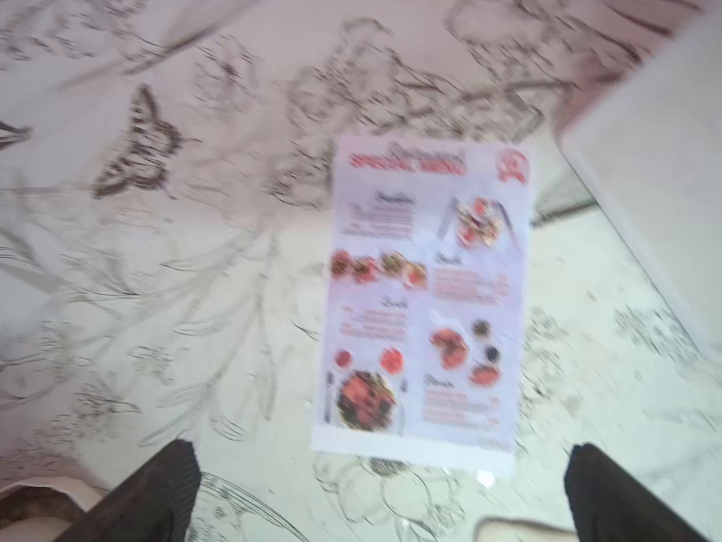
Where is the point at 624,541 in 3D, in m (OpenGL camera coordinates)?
(0.052, -0.050, -0.075)

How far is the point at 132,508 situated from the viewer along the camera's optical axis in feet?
0.258

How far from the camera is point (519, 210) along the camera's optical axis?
0.254 meters

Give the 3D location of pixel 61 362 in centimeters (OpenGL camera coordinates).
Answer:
(-22.4, -6.3, -30.5)

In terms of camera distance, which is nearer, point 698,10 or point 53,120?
point 698,10

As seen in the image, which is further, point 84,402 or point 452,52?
point 84,402

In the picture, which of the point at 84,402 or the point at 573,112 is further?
the point at 84,402

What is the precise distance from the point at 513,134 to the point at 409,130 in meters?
0.073

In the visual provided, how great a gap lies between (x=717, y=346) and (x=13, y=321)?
494 millimetres

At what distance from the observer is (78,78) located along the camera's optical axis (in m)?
0.308

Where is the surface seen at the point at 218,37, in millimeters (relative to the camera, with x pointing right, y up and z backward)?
(-109, 169, -291)

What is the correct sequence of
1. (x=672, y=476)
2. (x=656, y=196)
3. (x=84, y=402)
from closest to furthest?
(x=656, y=196), (x=672, y=476), (x=84, y=402)

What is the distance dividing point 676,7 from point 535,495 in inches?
12.82

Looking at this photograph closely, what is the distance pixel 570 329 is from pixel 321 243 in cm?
17.9

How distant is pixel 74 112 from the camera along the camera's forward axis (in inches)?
12.11

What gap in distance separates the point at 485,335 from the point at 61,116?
1.183ft

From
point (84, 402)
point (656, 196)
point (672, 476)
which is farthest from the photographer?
point (84, 402)

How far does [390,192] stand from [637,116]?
0.153 m

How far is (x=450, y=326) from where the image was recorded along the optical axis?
0.853ft

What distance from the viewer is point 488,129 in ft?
0.848

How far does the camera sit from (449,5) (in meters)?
0.264

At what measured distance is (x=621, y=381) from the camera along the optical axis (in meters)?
0.243

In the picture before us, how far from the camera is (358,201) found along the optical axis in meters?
0.271
